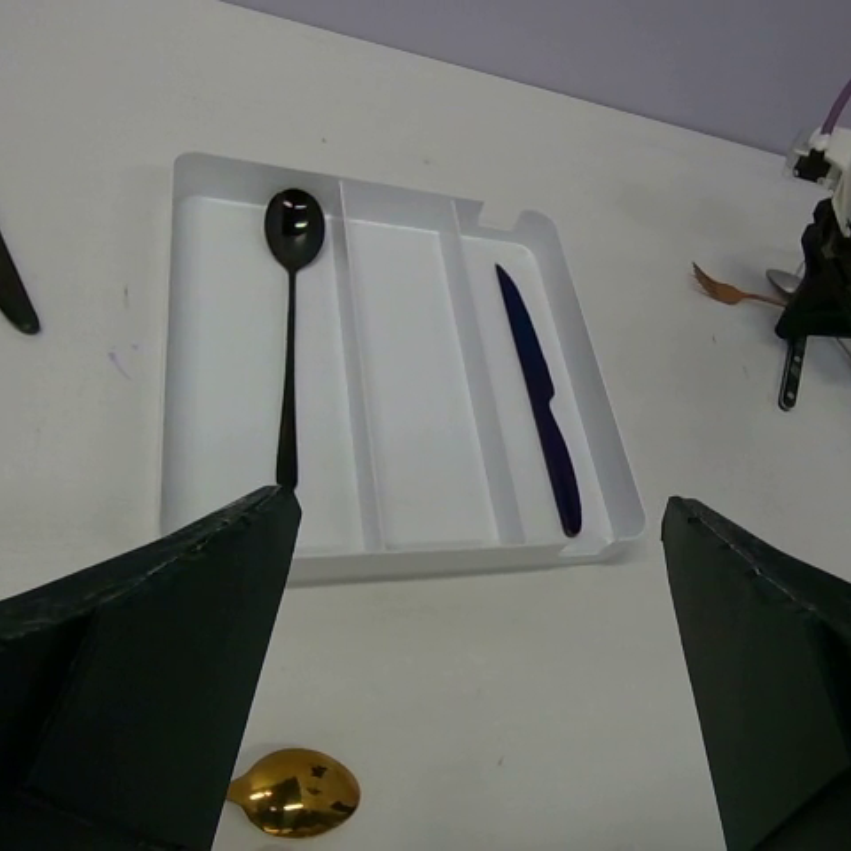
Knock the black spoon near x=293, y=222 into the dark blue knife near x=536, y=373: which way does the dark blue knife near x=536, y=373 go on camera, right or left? right
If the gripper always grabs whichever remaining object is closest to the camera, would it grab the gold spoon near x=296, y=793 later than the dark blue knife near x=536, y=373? no
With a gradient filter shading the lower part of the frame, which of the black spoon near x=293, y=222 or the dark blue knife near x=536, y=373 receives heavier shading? the dark blue knife
